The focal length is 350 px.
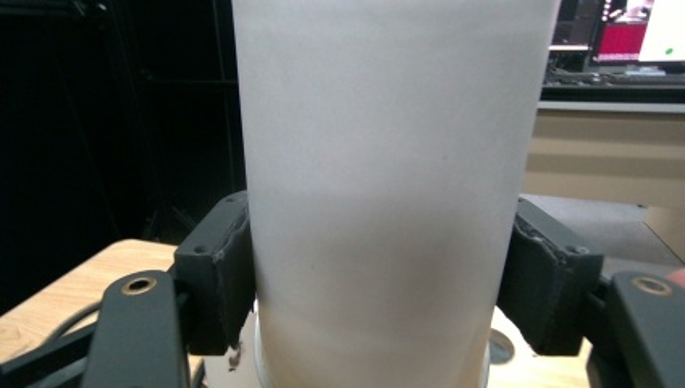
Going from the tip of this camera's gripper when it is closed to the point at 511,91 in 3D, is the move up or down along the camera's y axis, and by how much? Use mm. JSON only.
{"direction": "up", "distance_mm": 22}

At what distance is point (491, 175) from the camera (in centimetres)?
5.7

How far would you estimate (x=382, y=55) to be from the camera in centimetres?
4.7

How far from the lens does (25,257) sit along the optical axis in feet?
3.345

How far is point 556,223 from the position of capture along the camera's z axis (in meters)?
0.077

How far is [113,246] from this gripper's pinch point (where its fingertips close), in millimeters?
571

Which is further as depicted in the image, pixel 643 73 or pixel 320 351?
pixel 643 73

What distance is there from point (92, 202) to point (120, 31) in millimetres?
586

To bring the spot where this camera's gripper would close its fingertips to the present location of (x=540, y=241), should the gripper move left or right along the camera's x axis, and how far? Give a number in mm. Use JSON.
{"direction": "right", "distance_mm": 32}

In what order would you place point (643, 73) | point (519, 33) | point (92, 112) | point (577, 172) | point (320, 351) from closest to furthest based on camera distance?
point (519, 33) < point (320, 351) < point (92, 112) < point (577, 172) < point (643, 73)

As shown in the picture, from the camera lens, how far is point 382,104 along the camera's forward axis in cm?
4.9

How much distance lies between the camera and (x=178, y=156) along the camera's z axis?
1.402 m

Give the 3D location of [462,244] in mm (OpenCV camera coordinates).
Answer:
(21, 9, 60)

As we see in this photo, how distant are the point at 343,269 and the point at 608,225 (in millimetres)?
2248

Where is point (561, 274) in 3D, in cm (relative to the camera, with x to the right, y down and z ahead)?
(4.2, 1.5, 6.6)

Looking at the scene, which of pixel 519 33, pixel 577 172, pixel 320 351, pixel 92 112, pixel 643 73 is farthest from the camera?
pixel 643 73

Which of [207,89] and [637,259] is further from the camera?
[637,259]

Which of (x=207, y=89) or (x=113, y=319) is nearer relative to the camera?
(x=113, y=319)

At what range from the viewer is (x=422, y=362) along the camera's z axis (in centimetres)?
6.8

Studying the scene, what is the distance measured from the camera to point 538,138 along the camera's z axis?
1.323 metres

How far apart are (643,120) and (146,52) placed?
176.2 centimetres

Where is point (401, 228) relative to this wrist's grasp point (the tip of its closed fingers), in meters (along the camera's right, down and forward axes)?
(0.001, -0.001, -0.056)

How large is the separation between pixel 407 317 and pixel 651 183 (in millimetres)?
1671

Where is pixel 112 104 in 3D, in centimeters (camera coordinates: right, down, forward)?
(-81.5, -31.8, 124.1)

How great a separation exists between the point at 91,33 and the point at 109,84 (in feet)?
0.547

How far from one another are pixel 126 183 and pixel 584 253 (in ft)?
5.039

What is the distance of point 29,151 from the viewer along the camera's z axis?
101.2 centimetres
